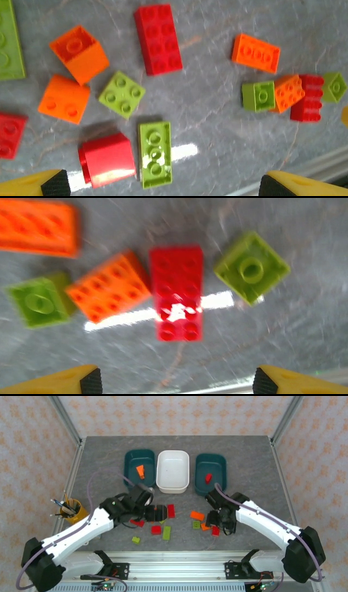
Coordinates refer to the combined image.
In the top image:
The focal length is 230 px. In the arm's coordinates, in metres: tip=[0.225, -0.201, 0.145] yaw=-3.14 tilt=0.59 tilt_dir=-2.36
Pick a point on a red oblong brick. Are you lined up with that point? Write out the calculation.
Red oblong brick: at (158, 39)
Where the gripper would land: (105, 127)
Error right in the image ~ 0.047 m
Error up in the image ~ 0.083 m
Image right, in the arm's axes = (cos(yaw), sin(yaw)) = (cos(-3.14), sin(-3.14)) = (-1.000, -0.002)
Image up, in the arm's axes = (-sin(yaw), cos(yaw)) = (0.002, -1.000)
Move = error right * image right + error up * image up = 0.047 * (-1.000, -0.002) + 0.083 * (0.002, -1.000) = (-0.047, -0.083) m
Target = tip + move = (0.225, -0.201) + (-0.047, -0.083) = (0.178, -0.284) m
Distance to move = sqrt((-0.047)**2 + (-0.083)**2) = 0.095 m
Lined up (within 0.02 m)? 0.095 >= 0.02, so no
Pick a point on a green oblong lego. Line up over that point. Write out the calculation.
Green oblong lego: at (154, 153)
Where the gripper would land: (105, 127)
Error right in the image ~ 0.046 m
Error up in the image ~ -0.029 m
Image right, in the arm's axes = (cos(yaw), sin(yaw)) = (cos(-3.14), sin(-3.14)) = (-1.000, -0.002)
Image up, in the arm's axes = (-sin(yaw), cos(yaw)) = (0.002, -1.000)
Move = error right * image right + error up * image up = 0.046 * (-1.000, -0.002) + (-0.029) * (0.002, -1.000) = (-0.046, 0.029) m
Target = tip + move = (0.225, -0.201) + (-0.046, 0.029) = (0.179, -0.172) m
Distance to move = sqrt((-0.046)**2 + 0.029**2) = 0.054 m
Lined up to begin with (within 0.02 m)? 0.054 >= 0.02, so no
